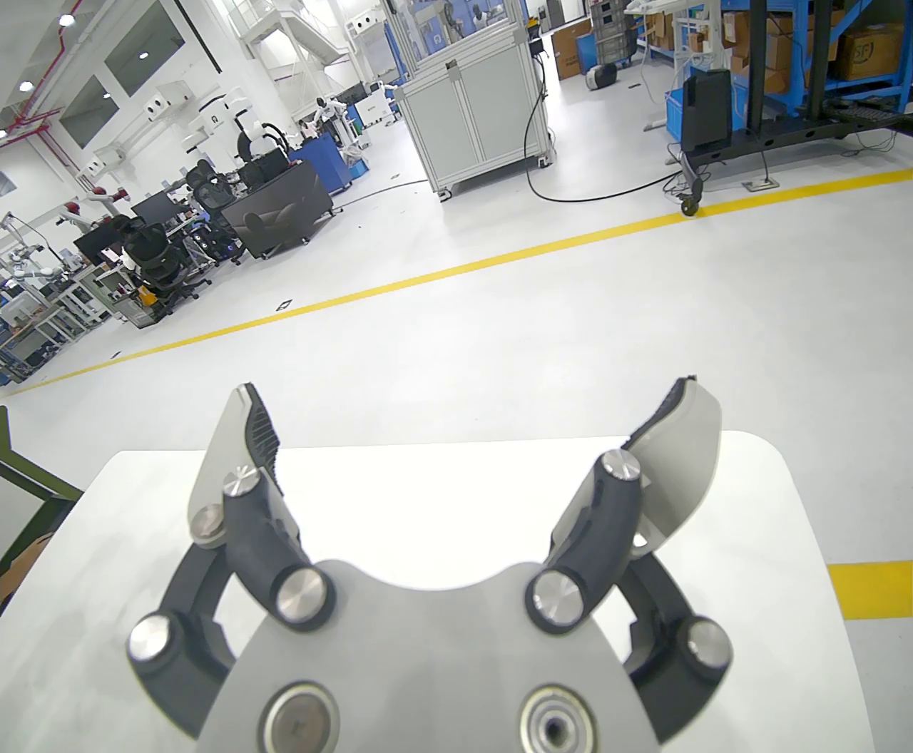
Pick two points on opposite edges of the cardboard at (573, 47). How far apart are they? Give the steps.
Actual size: about 54.2 cm
Edges: (570, 25), (578, 73)
Size in pixels = sqrt((578 - 570)^2 + (73 - 25)^2) = 49 px
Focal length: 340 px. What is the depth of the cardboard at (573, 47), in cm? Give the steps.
Depth = focal length * actual size / size in pixels = 340 * 54.2 / 49 = 376.1 cm
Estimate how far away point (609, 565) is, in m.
0.061
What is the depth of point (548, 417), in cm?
104.0
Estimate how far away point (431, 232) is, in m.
2.414
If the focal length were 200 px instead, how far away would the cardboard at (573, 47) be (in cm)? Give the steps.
Depth = focal length * actual size / size in pixels = 200 * 54.2 / 49 = 221.2 cm
